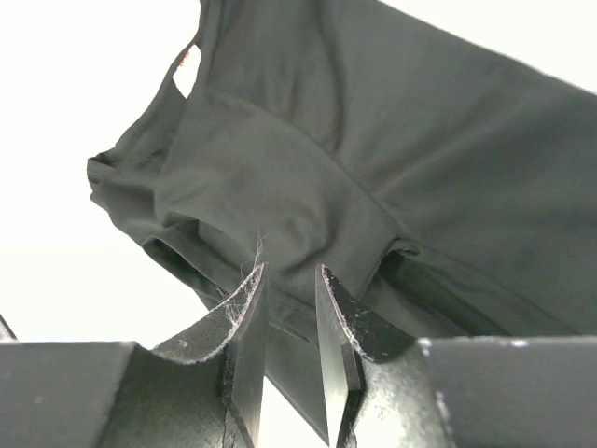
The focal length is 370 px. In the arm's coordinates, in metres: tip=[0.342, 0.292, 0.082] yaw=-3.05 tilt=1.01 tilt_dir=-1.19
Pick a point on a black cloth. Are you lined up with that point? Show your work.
Black cloth: at (390, 153)
Going straight down, the gripper lands at: (345, 269)
Offset right in the picture ≈ 0.028 m
Offset up in the picture ≈ 0.066 m
Picture right, in the arm's axes = (cos(yaw), sin(yaw)) = (cos(-3.05), sin(-3.05)) = (-0.996, -0.091)
Picture up, in the arm's axes = (-sin(yaw), cos(yaw)) = (0.091, -0.996)
Move = offset right × picture right + offset up × picture up = 0.028 × (-0.996, -0.091) + 0.066 × (0.091, -0.996) = (-0.022, -0.068) m
New position = tip + move = (0.342, 0.292) + (-0.022, -0.068) = (0.320, 0.224) m
Length of the move = √((-0.022)² + (-0.068)²) = 0.071 m
Lined up (within 0.02 m)? 0.071 ≥ 0.02, so no
